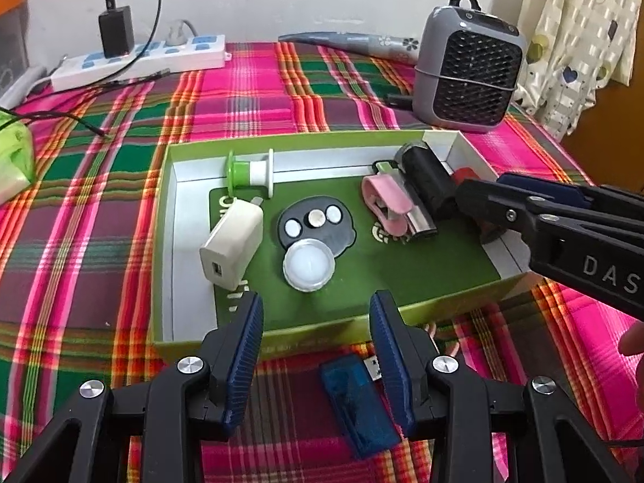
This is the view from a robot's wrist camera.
| width of the pink clip near (386, 200) (m) | 0.026 |
| closer one (the white charger near (233, 242), the pink clip near (386, 200)) | white charger |
| est. length of the pink clip near (386, 200) (m) | 0.044 |
